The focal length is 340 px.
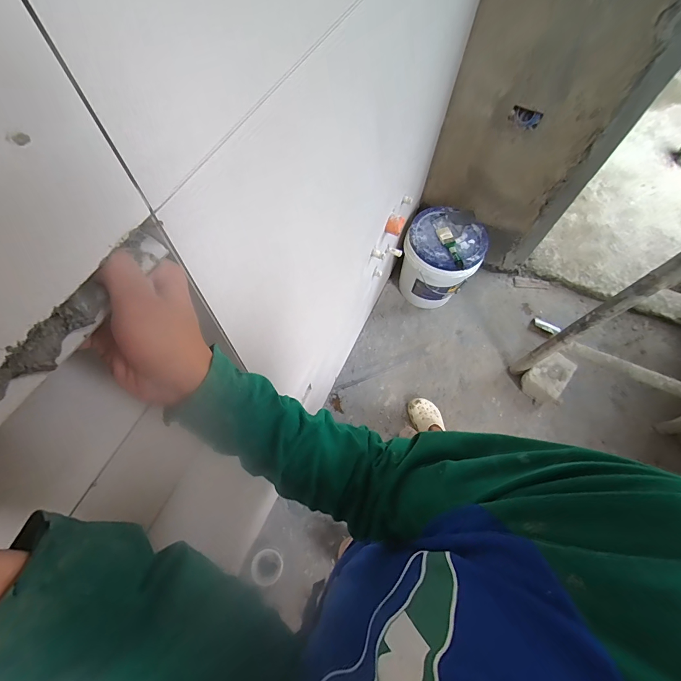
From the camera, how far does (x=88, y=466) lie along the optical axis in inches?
16.70

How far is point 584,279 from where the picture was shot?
1836mm

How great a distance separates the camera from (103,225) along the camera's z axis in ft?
0.647

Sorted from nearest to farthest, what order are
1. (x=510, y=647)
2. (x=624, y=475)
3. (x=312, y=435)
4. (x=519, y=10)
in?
(x=510, y=647) < (x=624, y=475) < (x=312, y=435) < (x=519, y=10)

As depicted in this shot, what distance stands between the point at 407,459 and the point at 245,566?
1.070 meters

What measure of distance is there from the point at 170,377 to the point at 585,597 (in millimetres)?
260

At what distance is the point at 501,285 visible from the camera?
1863 millimetres

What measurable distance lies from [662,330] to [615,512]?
2235 millimetres

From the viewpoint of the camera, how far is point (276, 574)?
1.143 metres

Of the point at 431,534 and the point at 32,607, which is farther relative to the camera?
the point at 431,534

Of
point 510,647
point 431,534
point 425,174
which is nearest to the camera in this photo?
point 510,647

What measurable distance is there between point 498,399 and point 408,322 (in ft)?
1.753

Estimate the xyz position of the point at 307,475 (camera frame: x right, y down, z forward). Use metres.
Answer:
(-0.030, 0.124, 0.319)

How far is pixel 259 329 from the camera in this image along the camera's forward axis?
40.52 inches

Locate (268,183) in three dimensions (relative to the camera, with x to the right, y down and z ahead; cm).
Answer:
(-18.0, -39.5, 86.9)

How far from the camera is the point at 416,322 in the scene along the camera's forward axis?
170.1 cm

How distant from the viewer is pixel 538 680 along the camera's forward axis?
0.148m

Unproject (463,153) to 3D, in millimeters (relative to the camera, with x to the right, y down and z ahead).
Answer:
(504, -768, 1415)

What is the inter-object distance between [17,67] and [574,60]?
144.4cm

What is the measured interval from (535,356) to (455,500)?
1.352 meters

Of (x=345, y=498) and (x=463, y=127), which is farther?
(x=463, y=127)

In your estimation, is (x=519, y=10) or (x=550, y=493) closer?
(x=550, y=493)

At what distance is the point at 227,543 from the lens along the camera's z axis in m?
1.113
